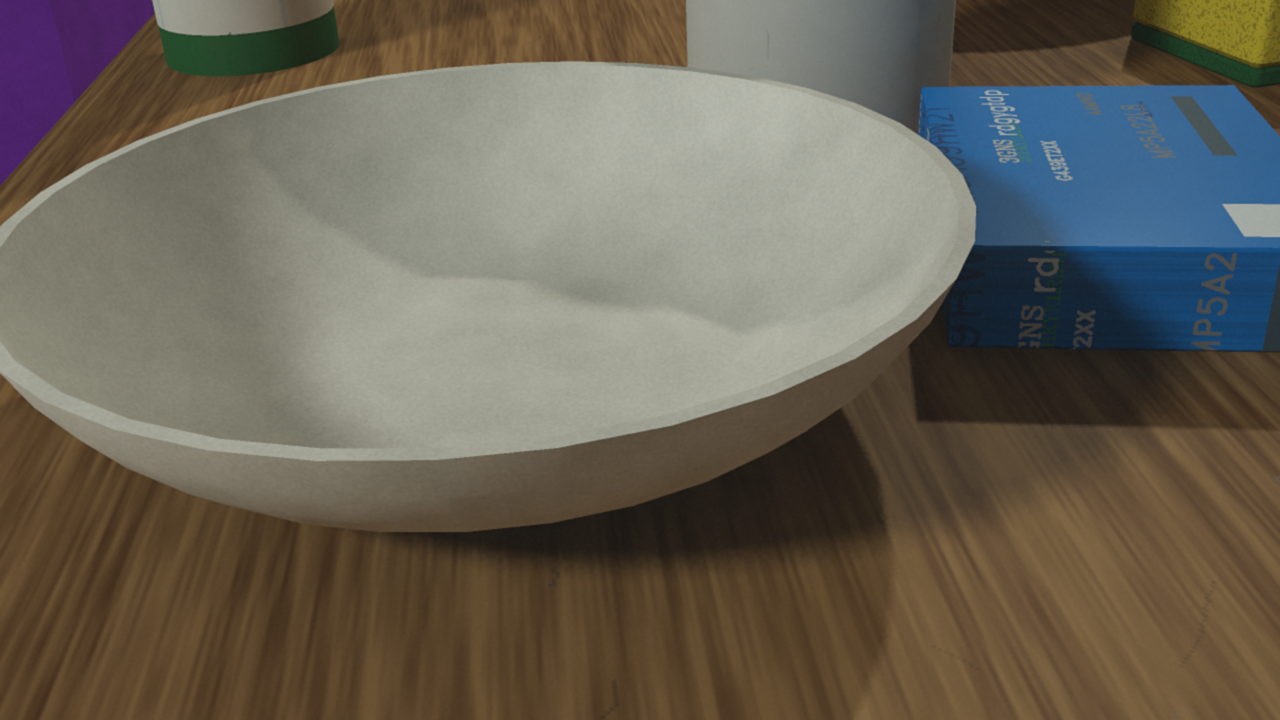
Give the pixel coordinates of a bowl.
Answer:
[478,289]

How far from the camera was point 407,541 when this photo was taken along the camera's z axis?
9.08 inches

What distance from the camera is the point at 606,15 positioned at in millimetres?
539

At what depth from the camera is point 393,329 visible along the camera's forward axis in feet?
0.960

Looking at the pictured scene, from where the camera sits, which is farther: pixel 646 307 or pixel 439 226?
pixel 439 226

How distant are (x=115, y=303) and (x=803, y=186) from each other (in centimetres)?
14.9

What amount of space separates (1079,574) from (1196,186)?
119mm

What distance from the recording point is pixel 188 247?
0.965 feet

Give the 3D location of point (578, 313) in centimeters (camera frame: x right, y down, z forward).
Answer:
(-1.4, -1.0, 29.6)

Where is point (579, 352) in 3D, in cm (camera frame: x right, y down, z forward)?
(-1.3, -0.2, 28.0)

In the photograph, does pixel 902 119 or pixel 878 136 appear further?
pixel 902 119

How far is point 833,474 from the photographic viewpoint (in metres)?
0.243

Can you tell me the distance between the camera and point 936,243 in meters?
0.250

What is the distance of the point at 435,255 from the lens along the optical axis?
0.319 meters

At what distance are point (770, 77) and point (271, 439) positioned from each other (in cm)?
19.1

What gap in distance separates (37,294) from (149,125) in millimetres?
204

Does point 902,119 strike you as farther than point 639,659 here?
Yes

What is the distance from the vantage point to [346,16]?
555 millimetres
